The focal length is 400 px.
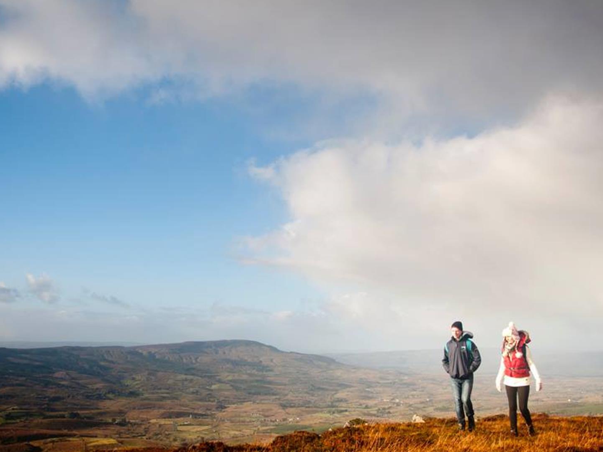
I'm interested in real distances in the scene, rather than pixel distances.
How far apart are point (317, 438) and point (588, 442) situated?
7.68m

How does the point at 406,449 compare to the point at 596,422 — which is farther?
the point at 596,422

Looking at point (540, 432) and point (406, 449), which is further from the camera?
point (540, 432)

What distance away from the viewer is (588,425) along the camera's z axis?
15.2m

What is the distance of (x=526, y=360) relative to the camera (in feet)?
38.8

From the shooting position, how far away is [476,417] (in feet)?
69.9

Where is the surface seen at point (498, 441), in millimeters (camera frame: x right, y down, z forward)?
(5256, 5772, 11132)

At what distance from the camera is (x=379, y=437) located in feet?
42.5

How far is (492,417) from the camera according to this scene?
19234 mm

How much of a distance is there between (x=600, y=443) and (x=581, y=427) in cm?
442

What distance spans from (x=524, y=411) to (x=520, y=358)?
5.29 feet

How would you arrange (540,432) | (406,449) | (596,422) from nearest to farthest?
1. (406,449)
2. (540,432)
3. (596,422)

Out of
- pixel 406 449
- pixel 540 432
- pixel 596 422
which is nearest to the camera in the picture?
pixel 406 449

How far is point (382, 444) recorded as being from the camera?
11652mm

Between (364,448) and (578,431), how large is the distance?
25.3 ft

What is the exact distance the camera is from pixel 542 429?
47.2 feet

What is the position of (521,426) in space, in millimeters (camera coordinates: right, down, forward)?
(8119, 7421, 15434)

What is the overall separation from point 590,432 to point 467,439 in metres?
5.08

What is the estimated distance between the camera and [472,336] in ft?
44.6

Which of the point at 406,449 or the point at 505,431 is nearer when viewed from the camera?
the point at 406,449

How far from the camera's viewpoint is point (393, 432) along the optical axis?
14035 millimetres

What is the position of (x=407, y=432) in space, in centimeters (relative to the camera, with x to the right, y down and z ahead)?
(363, 708, 1408)

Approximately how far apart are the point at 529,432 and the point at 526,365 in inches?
101
